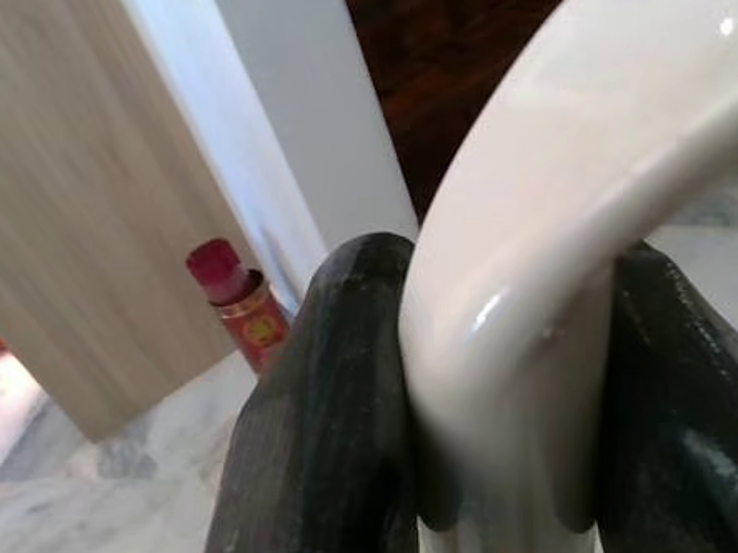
point column 130, row 25 z distance from camera ... 104 centimetres
far object point column 142, row 144 vs point column 255, row 20 ... point column 142, row 144
point column 240, row 442 range from camera ... 6 centimetres
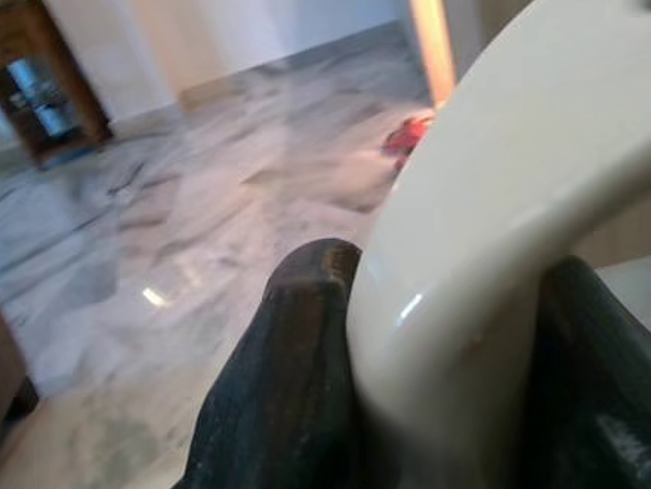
point column 343, row 334 z distance from camera ... 7 centimetres
far object point column 419, row 436 vs point column 274, row 289 ... point column 274, row 289
point column 453, row 421 range from camera ... 6 centimetres
